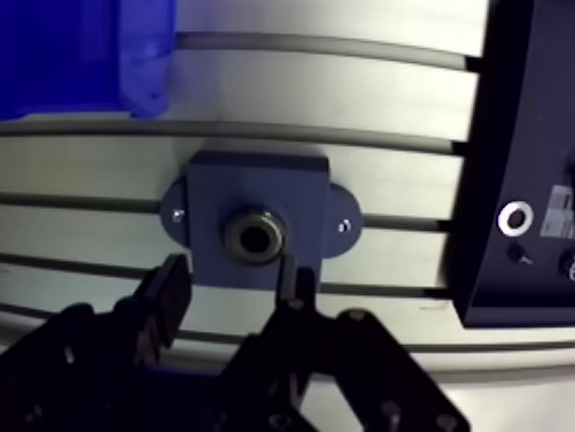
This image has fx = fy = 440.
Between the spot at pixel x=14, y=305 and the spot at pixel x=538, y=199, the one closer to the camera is the spot at pixel x=538, y=199.
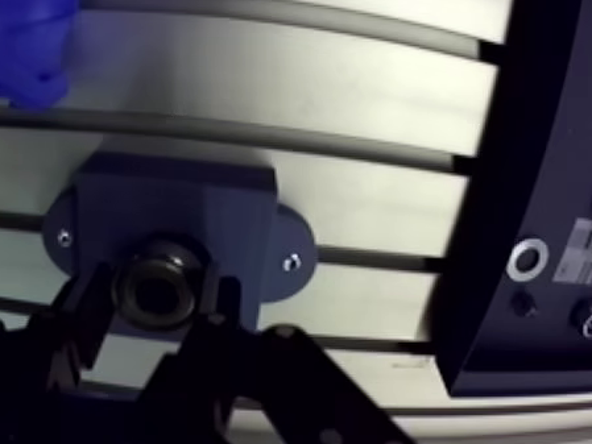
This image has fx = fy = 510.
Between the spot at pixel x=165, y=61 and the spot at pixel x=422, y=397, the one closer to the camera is the spot at pixel x=165, y=61.
